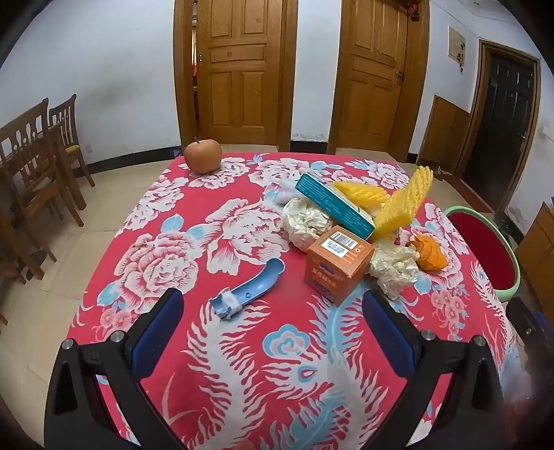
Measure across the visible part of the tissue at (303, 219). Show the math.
Actual size ≈ 4.2 cm
Opposite edges: (288, 235), (317, 207)
Size in pixels = √((317 - 288)² + (235 - 207)²) = 40 px
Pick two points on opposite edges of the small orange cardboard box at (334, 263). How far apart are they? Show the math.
Actual size ≈ 6.2 cm
Opposite edges: (316, 289), (356, 235)
Size in pixels = √((356 - 316)² + (289 - 235)²) = 67 px
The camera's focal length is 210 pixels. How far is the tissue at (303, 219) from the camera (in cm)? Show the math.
Depth = focal length × actual size / size in pixels = 210 × 4.2 / 40 = 22.1 cm
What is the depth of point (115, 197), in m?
1.298
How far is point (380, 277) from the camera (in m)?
0.175
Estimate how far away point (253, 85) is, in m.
1.610
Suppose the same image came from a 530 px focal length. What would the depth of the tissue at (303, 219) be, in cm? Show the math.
Depth = focal length × actual size / size in pixels = 530 × 4.2 / 40 = 55.6 cm
